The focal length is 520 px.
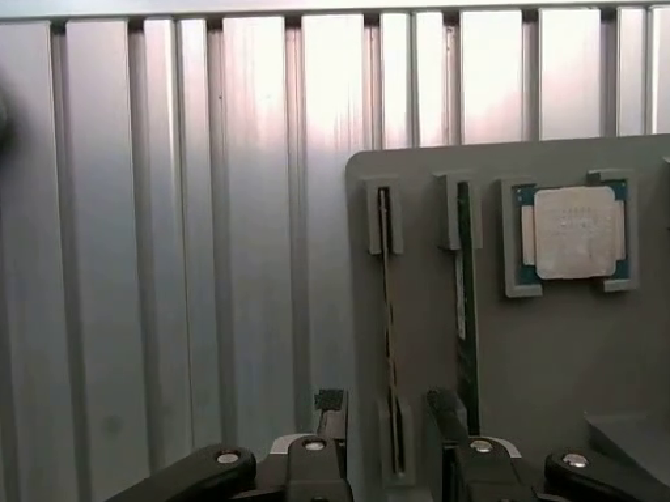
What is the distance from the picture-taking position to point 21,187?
266 millimetres

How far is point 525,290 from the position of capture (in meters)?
0.246

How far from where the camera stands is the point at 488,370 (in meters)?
0.259

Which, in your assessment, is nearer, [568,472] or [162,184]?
[568,472]

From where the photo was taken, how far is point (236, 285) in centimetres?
26.8

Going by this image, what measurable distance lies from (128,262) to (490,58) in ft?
0.697

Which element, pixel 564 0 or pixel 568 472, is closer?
pixel 568 472

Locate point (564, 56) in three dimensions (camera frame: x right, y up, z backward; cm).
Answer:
(11.6, 9.9, -25.7)

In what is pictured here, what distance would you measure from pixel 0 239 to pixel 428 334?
0.744 feet

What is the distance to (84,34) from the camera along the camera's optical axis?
260 mm

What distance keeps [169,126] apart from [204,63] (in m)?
0.037

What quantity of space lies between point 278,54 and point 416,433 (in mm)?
204

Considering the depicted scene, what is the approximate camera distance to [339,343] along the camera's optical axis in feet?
0.875

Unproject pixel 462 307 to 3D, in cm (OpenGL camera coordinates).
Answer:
(6.1, -2.7, -24.7)

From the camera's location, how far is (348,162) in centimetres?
25.8

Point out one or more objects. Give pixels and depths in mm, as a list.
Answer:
- square silver processor chip (573, 233): 240 mm
- flat grey plastic holder (526, 369): 258 mm
- ram (387, 302): 255 mm

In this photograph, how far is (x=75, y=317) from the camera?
0.270 m

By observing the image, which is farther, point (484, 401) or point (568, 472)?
point (484, 401)
